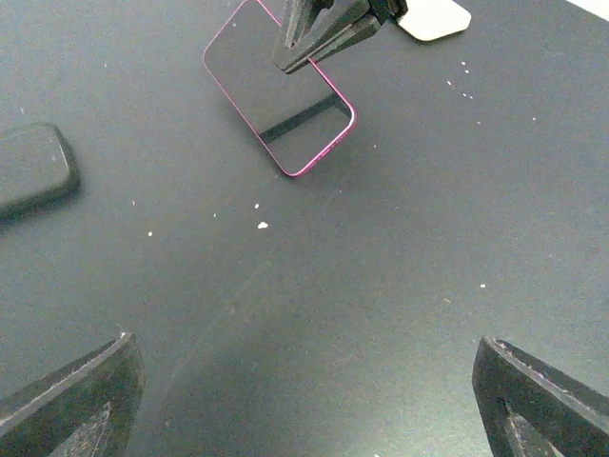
distance camera the point at (520, 166)
1. 21 inches 2. 12 inches 3. 36 inches
Answer:
2
Which of the point at (186, 307) and the point at (66, 50) is at the greater distance from the camera?
1. the point at (66, 50) 2. the point at (186, 307)
Answer:
1
Less than 7 inches between the lens and the point at (250, 18)?
1. Yes 2. No
Answer:
2
which one closer to camera, the point at (76, 172) or the point at (29, 72)?
1. the point at (29, 72) 2. the point at (76, 172)
Answer:
2
What's the range from the camera to the point at (191, 400)?
1. 8 inches 2. 12 inches
Answer:
1
How far do you reckon the point at (186, 307) is from the point at (191, 400)?
1. 2 inches 2. 1 inch
Answer:
1
